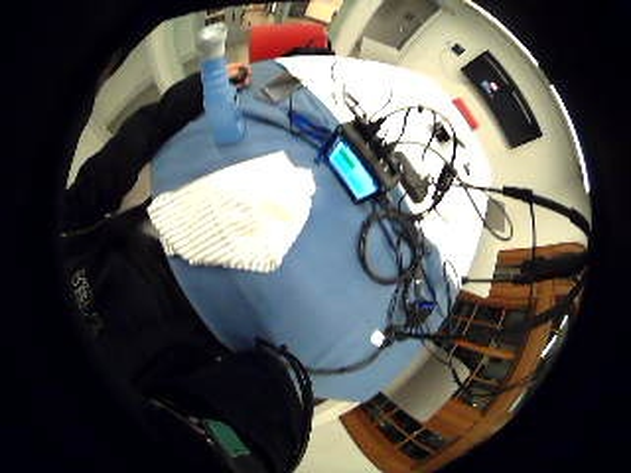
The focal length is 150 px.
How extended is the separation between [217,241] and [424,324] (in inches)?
22.26

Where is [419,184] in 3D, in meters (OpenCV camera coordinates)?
(0.269, -0.119, 0.349)

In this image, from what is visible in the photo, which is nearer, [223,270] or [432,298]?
[223,270]

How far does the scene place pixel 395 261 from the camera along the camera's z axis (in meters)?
0.315

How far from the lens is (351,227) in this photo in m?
0.296

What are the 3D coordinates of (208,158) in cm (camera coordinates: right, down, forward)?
(-22.1, -13.7, 23.0)

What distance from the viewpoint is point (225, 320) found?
202 mm

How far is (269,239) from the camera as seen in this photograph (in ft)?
0.784

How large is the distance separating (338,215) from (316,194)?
0.060 metres

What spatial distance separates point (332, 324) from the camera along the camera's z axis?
0.255m

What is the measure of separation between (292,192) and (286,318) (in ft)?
0.736

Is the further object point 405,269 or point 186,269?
point 405,269

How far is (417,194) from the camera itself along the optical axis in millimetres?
345

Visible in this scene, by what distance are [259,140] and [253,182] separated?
101 millimetres

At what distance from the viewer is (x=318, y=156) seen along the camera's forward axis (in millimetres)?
290

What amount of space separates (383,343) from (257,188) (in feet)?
1.449

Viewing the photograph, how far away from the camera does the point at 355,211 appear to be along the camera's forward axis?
30.4 cm

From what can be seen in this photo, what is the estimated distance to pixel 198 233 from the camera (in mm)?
204

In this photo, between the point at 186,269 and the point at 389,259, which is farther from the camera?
the point at 389,259

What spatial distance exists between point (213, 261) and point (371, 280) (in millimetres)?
298

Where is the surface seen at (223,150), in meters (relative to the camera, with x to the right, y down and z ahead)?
(-0.192, -0.154, 0.241)
